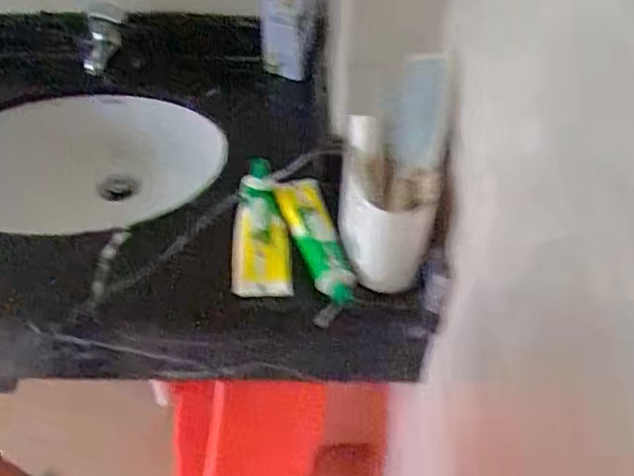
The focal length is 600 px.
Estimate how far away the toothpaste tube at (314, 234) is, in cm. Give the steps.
Opposite edges: (292, 180), (343, 305)
Real size: about 15.6 cm
Size in pixels = sqrt((343 - 292)^2 + (305 - 180)^2) = 135 px
Depth = focal length * real size / size in pixels = 600 * 15.6 / 135 = 69.3 cm
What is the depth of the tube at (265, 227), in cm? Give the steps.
Opposite edges: (262, 157), (262, 297)
Real size: about 16.6 cm
Size in pixels = 297 - 157 = 140 px
Depth = focal length * real size / size in pixels = 600 * 16.6 / 140 = 71.1 cm
